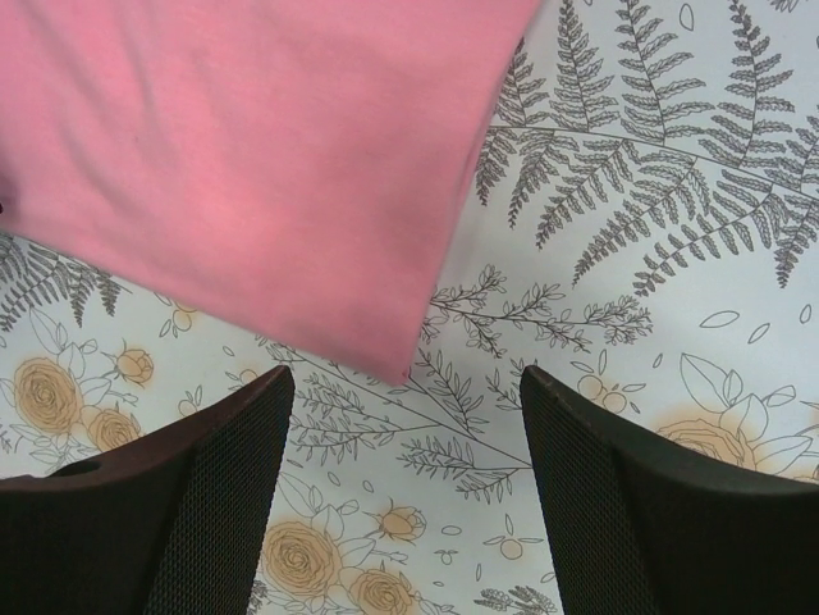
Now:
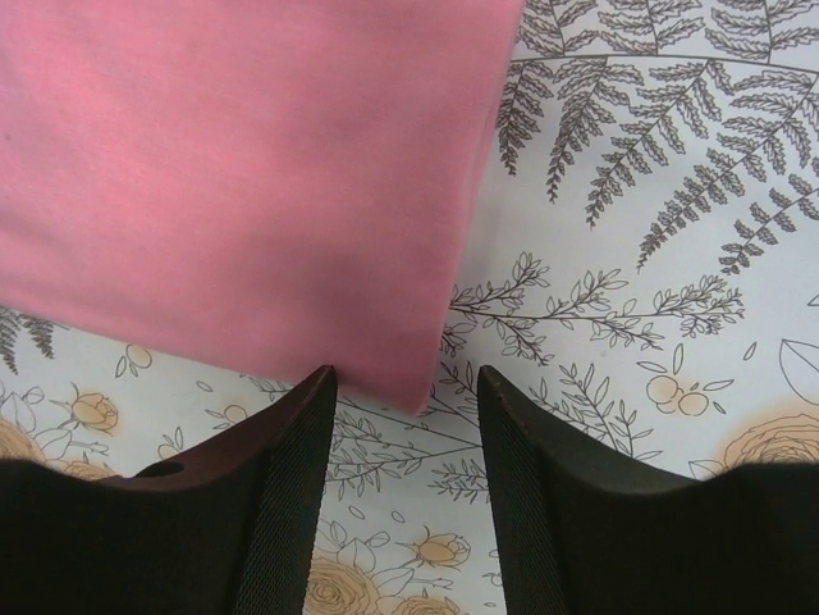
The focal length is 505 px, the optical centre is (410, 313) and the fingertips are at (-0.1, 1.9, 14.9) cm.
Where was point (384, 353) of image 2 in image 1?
[375, 332]
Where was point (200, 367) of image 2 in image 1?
[231, 330]
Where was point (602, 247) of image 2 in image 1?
[546, 266]
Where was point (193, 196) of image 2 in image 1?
[254, 194]
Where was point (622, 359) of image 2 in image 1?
[559, 358]
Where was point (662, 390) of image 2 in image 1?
[590, 387]
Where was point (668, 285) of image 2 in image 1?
[595, 300]
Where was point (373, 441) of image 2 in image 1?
[356, 412]
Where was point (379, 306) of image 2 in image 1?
[375, 292]
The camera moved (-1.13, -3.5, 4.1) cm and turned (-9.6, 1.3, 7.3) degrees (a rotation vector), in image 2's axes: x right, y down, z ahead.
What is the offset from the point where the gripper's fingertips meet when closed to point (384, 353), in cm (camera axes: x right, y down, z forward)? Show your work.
In image 1: (375, 332)
Lens distortion: small
Corrected for the turn = (375, 332) rotated by (9.6, -1.3, -7.3) degrees = (360, 252)
Shift in y = 252 - 353 = -101 px
Pixels from centre = 252 - 313 = -61 px
Depth = (focal length * move down - pixels from centre * move ahead) / shift = (505 * (-3.5) - (-61) * 4.1) / (-101) = (-1767.5 - (-250.1)) / (-101) = -1517.4 / (-101) = 15.0 cm
Right of the camera = (x - centre x) * depth / focal length = (384 - 410) * 15.0 / 505 = -0.8 cm
Down from the camera = (y - centre y) * depth / focal length = (353 - 313) * 15.0 / 505 = 1.2 cm
Offset = (right, down, depth) - fingertips = (-0.8, 1.2, 15.0) - (-0.1, 1.9, 14.9) = (-0.7, -0.7, 0.1) cm
Between the fingers? maybe
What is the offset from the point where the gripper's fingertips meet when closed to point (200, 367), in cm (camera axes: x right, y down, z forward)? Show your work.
In image 1: (231, 330)
Lens distortion: small
Corrected for the turn = (231, 330) rotated by (9.6, -1.3, -7.3) degrees = (215, 269)
Shift in y = 269 - 367 = -98 px
Pixels from centre = 269 - 313 = -44 px
Depth = (focal length * move down - pixels from centre * move ahead) / shift = (505 * (-3.5) - (-44) * 4.1) / (-98) = (-1767.5 - (-180.4)) / (-98) = -1587.1 / (-98) = 16.2 cm
Right of the camera = (x - centre x) * depth / focal length = (200 - 410) * 16.2 / 505 = -6.7 cm
Down from the camera = (y - centre y) * depth / focal length = (367 - 313) * 16.2 / 505 = 1.7 cm
Offset = (right, down, depth) - fingertips = (-6.7, 1.7, 16.2) - (-0.1, 1.9, 14.9) = (-6.6, -0.2, 1.3) cm
Between the fingers? no
